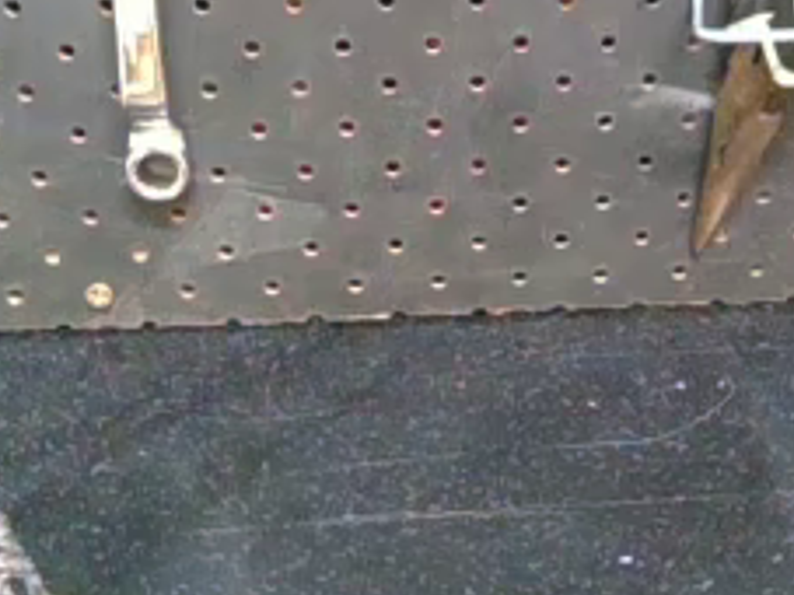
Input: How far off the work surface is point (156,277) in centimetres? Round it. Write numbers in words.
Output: two centimetres
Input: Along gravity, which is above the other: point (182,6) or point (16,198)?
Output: point (182,6)
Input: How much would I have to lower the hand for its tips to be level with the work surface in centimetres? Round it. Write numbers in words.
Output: fifteen centimetres
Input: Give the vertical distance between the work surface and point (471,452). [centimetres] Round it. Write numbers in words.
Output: zero centimetres
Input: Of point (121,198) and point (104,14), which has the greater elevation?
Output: point (104,14)
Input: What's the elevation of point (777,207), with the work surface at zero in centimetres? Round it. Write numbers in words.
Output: three centimetres
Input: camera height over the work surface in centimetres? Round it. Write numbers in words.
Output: twenty-three centimetres
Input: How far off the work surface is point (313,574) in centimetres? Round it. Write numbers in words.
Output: zero centimetres
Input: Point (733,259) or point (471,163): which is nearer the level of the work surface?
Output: point (733,259)
